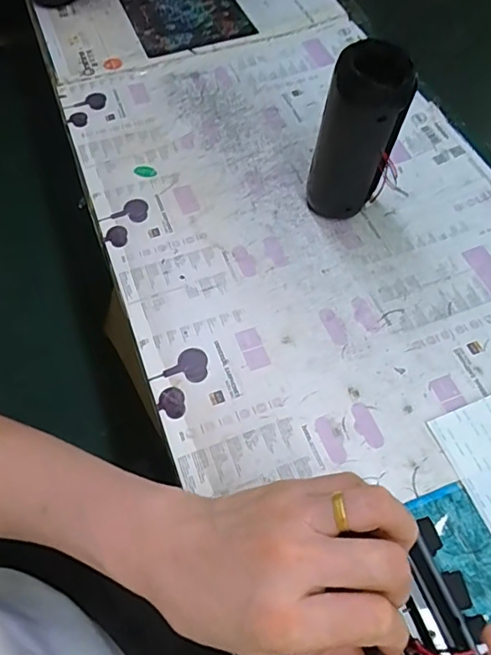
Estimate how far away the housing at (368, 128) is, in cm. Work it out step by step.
Endpoints: (386, 40), (327, 218)
Real span ~ 16.0 cm
Span in pixels = sqrt((386 - 327)**2 + (218 - 40)**2) = 188 px
Focal length ~ 510 px
Distance from the camera = focal length * real span / span in pixels = 510 * 16.0 / 188 = 43.4 cm
